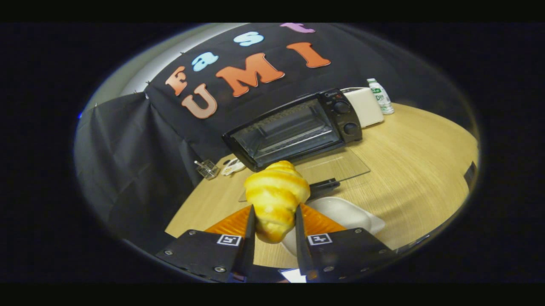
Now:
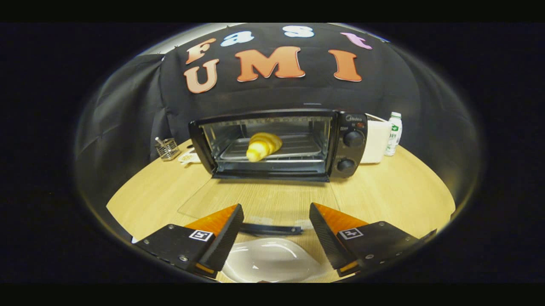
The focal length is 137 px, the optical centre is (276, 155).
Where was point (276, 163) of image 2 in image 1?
[299, 144]
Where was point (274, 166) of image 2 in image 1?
[300, 147]
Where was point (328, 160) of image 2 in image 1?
[335, 129]
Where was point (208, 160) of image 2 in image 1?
[248, 159]
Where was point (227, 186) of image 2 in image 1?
hidden
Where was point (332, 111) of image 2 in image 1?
[315, 94]
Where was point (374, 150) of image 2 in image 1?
[370, 112]
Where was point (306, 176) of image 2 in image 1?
[325, 145]
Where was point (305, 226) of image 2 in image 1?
[339, 178]
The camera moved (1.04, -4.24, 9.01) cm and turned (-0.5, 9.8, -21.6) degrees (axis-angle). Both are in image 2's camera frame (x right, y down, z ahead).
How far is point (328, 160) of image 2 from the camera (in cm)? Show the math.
Match in image 1: (335, 129)
Lens distortion: too large to triangulate
Estimated depth: about 24.3 cm
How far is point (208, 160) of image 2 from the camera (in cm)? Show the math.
Match in image 1: (248, 159)
Lens distortion: too large to triangulate
Estimated depth: about 31.1 cm
